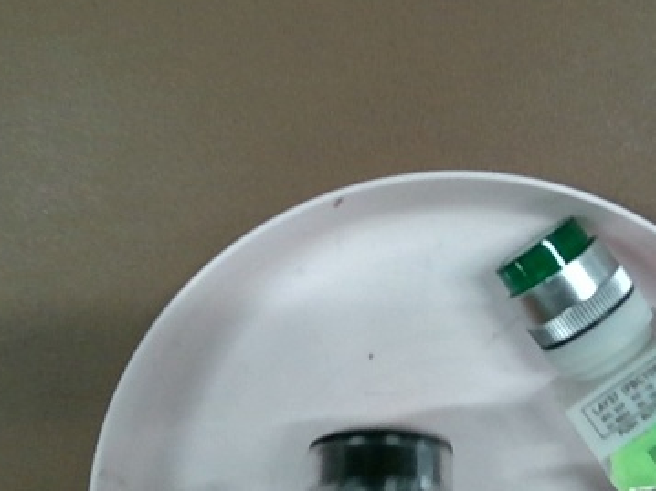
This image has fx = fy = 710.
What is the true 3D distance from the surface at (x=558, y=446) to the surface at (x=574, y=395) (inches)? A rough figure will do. 1 inch
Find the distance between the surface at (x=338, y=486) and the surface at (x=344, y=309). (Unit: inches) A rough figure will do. 2 inches
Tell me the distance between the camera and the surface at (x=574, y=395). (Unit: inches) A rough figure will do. 6 inches
